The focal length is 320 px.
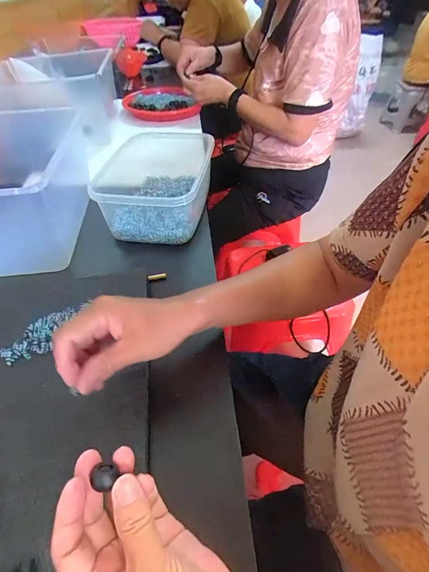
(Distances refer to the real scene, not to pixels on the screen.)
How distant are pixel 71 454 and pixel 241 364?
0.947 ft

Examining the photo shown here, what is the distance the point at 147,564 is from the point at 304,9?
922 mm

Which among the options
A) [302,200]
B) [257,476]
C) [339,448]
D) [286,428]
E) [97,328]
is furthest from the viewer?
[302,200]

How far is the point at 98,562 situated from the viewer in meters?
0.202

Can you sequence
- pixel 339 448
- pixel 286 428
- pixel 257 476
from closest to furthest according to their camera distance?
1. pixel 339 448
2. pixel 286 428
3. pixel 257 476

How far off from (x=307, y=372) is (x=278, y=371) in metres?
0.052

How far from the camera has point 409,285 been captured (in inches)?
10.04

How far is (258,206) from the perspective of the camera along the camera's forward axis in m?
1.008

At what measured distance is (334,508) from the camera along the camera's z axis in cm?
34.9

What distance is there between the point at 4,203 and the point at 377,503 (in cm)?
49.4

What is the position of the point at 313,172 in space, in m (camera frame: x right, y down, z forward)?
(0.295, -0.339, 0.956)

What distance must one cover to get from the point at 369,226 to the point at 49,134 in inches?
25.25

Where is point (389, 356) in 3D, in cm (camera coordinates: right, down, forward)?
(14.1, 5.7, 25.9)

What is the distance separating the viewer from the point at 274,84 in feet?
2.701

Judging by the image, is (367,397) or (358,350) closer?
(367,397)

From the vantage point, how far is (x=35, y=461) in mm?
288

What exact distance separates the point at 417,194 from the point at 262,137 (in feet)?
2.523

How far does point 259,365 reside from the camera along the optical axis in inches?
21.08

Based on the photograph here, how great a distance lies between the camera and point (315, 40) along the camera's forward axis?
0.690m

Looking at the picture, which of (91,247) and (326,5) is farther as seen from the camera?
(326,5)

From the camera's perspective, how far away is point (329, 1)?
2.165ft

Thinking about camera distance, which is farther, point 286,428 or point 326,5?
point 326,5

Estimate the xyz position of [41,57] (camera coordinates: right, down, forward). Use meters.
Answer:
(-0.492, -0.649, 0.910)
